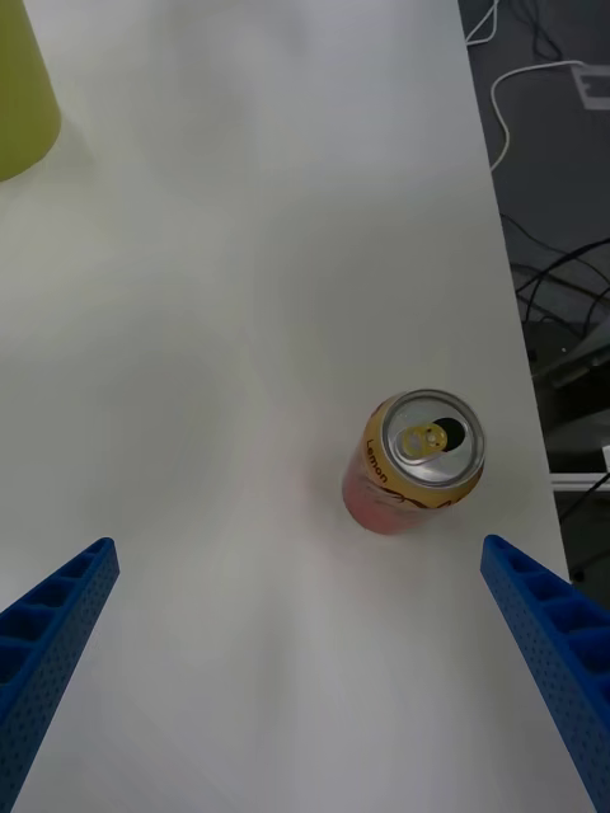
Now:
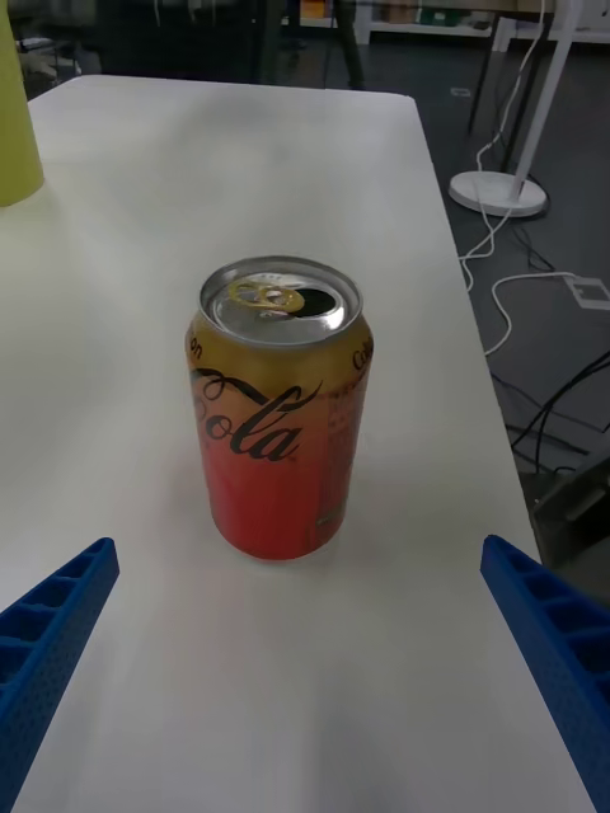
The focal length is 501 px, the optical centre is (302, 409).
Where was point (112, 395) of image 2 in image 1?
[234, 401]
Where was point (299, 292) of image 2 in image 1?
[440, 425]
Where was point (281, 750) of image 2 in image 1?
[414, 647]
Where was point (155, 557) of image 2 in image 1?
[311, 538]
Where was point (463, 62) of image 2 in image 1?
out of view
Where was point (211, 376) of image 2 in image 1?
[392, 494]
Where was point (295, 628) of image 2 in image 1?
[410, 577]
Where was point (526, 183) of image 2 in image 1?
out of view
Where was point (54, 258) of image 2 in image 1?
[119, 236]
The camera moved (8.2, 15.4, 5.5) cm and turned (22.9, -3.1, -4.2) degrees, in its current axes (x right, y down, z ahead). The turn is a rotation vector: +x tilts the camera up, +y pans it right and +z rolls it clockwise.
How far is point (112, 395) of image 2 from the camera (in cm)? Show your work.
Same point in image 1: (234, 401)
Lens distortion: small
Corrected for the turn = (234, 401) rotated by (-22.9, 3.1, 4.2) degrees = (251, 606)
Disparity in y = 606 - 395 = 211 px
Pixels from centre = 606 - 409 = 197 px
Depth = (focal length * move down - pixels from centre * move ahead) / disparity = (501 * 15.4 - 197 * 5.5) / 211 = (7715.4 - 1083.5) / 211 = 6631.9 / 211 = 31.4 cm
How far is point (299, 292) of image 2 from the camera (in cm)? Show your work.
Same point in image 1: (440, 425)
Lens distortion: small
Corrected for the turn = (440, 425) rotated by (-22.9, 3.1, 4.2) degrees = (477, 655)
Disparity in y = 655 - 292 = 363 px
Pixels from centre = 655 - 409 = 246 px
Depth = (focal length * move down - pixels from centre * move ahead) / disparity = (501 * 15.4 - 246 * 5.5) / 363 = (7715.4 - 1353) / 363 = 6362.4 / 363 = 17.5 cm
